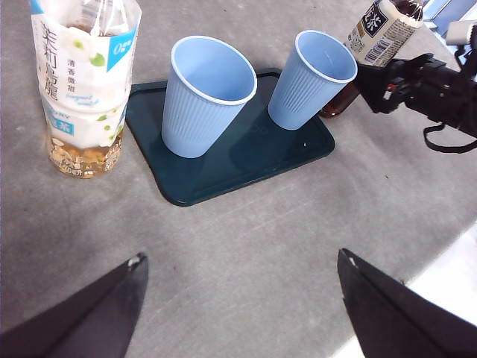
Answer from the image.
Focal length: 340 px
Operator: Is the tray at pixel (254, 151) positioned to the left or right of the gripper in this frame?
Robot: right
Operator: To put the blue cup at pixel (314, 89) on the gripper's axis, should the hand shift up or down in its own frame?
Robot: up
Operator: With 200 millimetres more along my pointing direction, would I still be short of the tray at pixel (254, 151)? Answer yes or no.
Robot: yes
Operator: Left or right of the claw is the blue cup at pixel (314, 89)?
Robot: right
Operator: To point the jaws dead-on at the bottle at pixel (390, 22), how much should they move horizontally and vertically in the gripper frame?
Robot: right: 17.0 centimetres and up: 10.4 centimetres
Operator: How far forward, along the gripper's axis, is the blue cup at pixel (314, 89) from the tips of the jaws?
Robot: 30.6 centimetres
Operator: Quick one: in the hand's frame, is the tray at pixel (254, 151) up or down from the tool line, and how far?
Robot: down: 4.5 centimetres
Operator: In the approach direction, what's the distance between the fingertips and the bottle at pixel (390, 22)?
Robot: 33.2 centimetres
